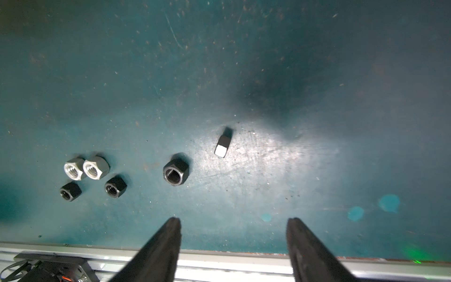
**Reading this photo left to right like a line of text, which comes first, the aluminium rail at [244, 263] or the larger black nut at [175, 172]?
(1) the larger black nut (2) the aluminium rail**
1

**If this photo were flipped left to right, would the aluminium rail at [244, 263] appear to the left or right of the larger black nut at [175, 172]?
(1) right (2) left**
2

